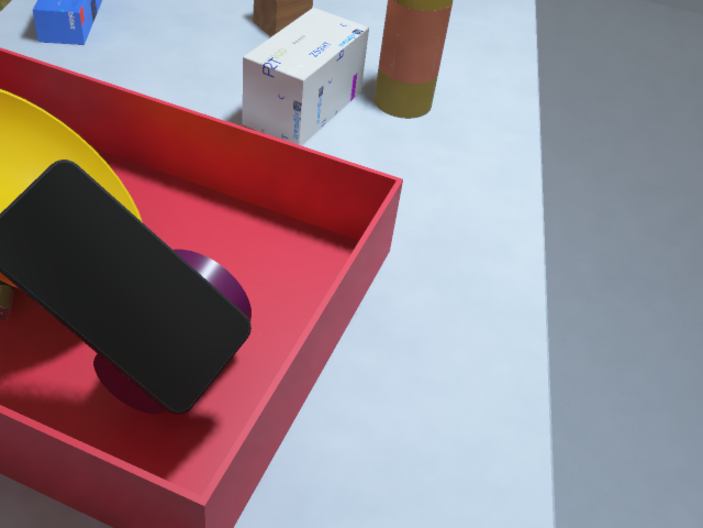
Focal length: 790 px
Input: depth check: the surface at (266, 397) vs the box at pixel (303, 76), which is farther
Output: the box at pixel (303, 76)
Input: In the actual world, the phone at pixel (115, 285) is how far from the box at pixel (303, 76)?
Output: 12.3 inches
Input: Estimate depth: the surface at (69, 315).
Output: 17.3 inches
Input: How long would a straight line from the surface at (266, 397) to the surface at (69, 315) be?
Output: 4.7 inches
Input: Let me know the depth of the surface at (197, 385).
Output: 18.3 inches
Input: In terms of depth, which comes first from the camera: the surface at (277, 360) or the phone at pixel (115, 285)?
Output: the phone at pixel (115, 285)
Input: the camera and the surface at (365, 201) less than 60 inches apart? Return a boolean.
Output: true
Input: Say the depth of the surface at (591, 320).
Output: 64.9 inches
